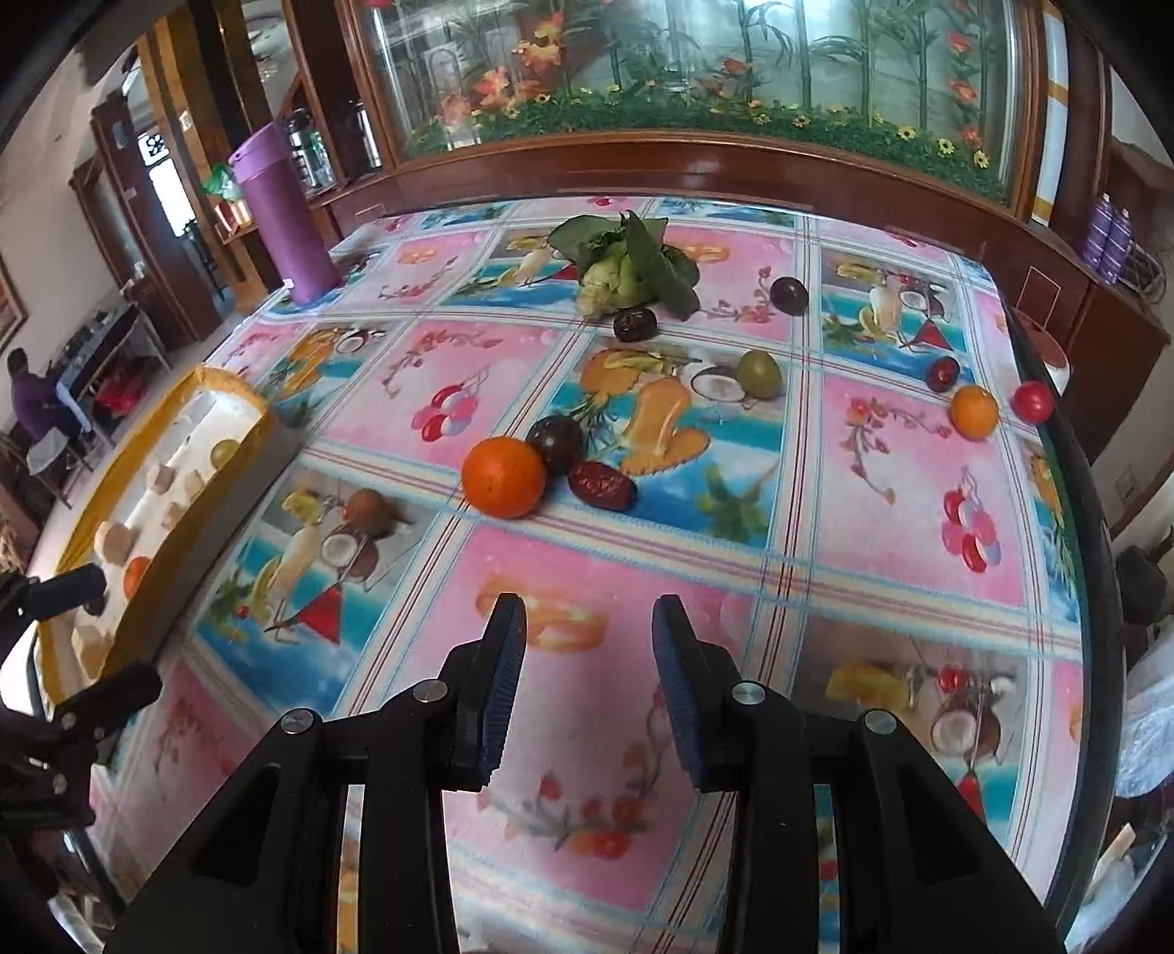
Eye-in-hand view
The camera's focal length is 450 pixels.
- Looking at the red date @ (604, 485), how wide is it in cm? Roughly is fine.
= 2
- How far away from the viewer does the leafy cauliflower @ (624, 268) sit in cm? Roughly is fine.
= 26
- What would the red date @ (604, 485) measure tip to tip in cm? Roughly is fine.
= 3
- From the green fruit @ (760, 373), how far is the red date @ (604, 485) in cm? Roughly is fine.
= 10
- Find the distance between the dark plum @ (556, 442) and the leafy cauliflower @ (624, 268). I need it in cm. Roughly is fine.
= 14
